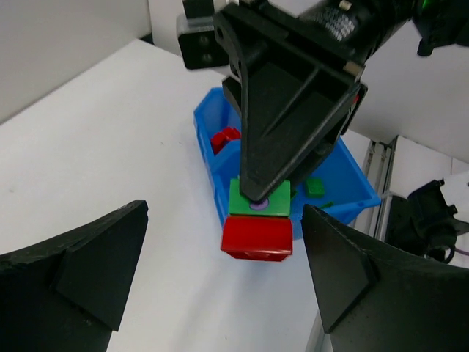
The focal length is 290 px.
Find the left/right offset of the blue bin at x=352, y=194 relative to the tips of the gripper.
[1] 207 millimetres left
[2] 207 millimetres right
[2] 207 millimetres right
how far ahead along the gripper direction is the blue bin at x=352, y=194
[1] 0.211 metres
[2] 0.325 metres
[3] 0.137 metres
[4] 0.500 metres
[1] 0.211 metres
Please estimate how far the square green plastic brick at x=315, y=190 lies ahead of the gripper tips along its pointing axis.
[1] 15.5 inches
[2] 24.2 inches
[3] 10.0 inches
[3] 10.0 inches
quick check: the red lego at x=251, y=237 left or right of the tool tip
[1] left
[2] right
[2] right
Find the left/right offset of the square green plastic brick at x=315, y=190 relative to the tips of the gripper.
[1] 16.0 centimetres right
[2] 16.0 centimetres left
[1] 16.0 centimetres right
